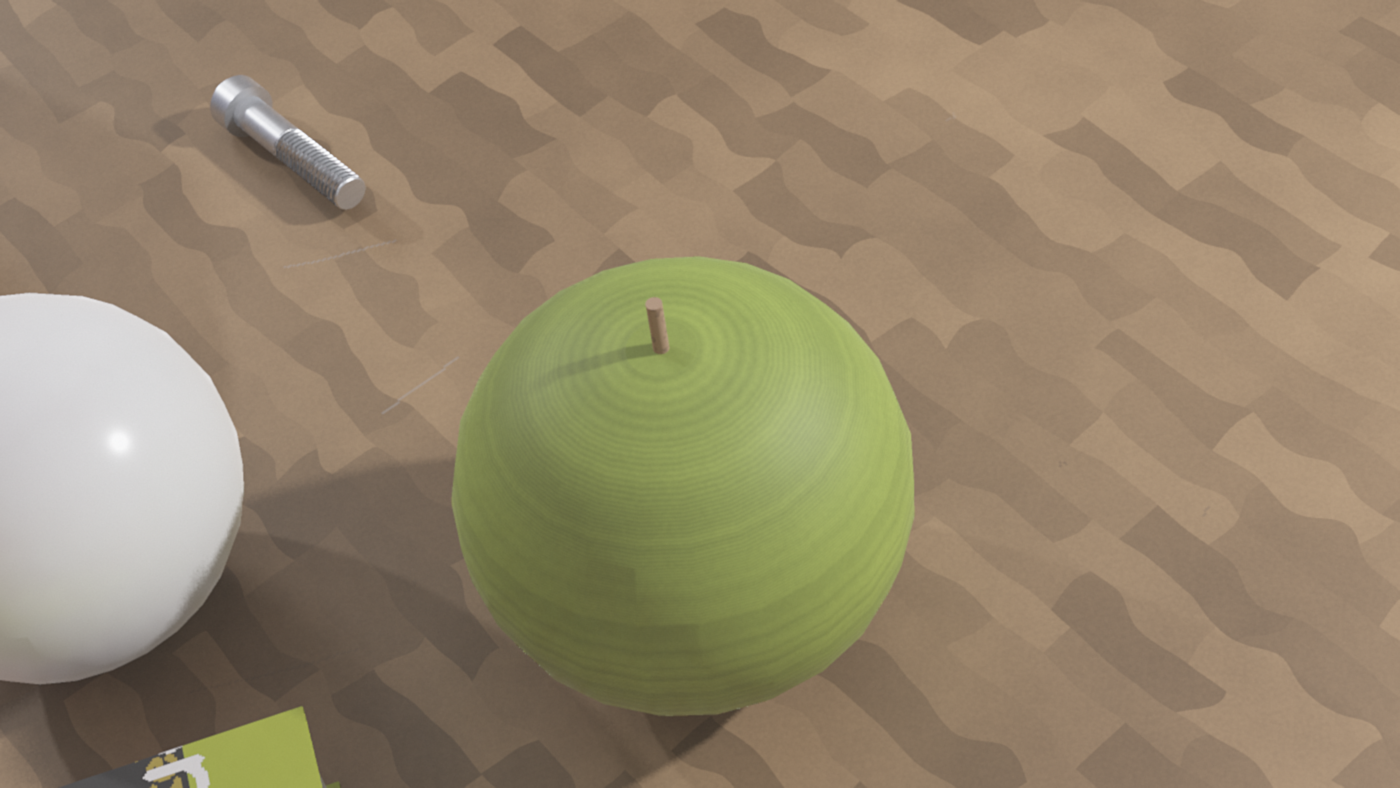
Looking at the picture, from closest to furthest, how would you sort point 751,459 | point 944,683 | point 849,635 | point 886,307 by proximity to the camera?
point 751,459, point 849,635, point 944,683, point 886,307

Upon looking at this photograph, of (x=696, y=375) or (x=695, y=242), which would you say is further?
(x=695, y=242)

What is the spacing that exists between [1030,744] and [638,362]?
95 mm

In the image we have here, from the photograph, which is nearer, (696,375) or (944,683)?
(696,375)

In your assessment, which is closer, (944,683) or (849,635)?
(849,635)

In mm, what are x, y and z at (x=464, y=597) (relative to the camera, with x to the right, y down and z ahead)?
(-43, 37, 361)

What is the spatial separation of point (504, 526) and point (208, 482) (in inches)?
2.34

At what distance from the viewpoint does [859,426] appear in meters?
0.304

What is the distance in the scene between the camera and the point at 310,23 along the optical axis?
0.466m

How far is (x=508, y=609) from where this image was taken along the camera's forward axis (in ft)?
1.016

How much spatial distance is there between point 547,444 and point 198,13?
22.2 cm

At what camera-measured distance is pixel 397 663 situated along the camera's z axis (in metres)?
0.353

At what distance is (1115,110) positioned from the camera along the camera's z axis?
0.424 metres

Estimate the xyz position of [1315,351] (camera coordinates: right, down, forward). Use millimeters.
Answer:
(117, -8, 378)

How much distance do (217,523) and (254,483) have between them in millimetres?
48

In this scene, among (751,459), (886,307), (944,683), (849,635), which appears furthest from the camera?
(886,307)

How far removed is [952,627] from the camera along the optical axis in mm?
347

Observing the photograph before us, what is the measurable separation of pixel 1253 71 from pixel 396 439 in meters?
0.198

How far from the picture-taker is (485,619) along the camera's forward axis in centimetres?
35.7

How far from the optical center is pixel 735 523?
0.292 metres

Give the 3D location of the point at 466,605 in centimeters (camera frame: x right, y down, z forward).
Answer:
(-4.2, 3.8, 35.9)

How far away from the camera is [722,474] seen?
0.292 m

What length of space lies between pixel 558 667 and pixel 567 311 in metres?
0.056
